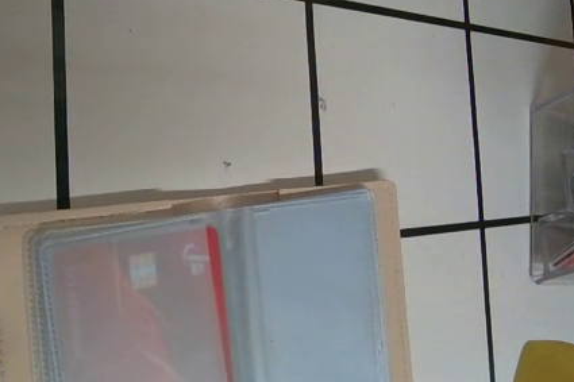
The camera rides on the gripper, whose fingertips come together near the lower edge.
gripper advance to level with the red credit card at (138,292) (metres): 0.064
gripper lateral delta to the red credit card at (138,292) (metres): left: 0.036
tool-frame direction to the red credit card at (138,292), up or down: down
